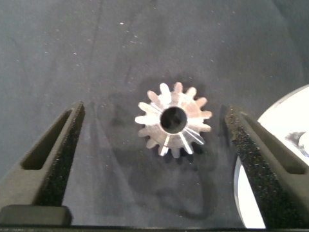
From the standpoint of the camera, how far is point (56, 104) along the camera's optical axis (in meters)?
0.140

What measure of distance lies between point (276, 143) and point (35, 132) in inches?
5.72

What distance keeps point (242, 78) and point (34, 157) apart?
0.129 meters

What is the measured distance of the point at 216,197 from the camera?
0.150 m

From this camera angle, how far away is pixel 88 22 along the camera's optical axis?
13.6 centimetres

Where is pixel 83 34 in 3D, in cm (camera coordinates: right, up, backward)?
(-4.8, 5.5, -13.7)

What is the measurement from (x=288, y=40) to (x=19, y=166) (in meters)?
0.166

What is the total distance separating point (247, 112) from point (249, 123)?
0.126 feet

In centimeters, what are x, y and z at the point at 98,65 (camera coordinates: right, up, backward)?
(-3.8, 3.4, -13.9)

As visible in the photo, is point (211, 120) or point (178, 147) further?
point (211, 120)

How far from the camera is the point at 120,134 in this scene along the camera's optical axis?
0.471ft

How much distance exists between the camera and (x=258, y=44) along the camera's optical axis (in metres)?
0.141

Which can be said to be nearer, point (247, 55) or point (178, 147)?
point (178, 147)

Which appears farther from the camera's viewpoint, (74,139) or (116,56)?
(116,56)

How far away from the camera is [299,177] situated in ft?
0.261

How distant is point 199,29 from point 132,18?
45 millimetres

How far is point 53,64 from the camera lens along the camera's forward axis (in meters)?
0.138

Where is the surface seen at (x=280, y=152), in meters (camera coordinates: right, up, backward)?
(0.053, -0.015, -0.092)

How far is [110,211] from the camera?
0.489 feet

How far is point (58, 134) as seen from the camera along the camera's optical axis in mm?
93
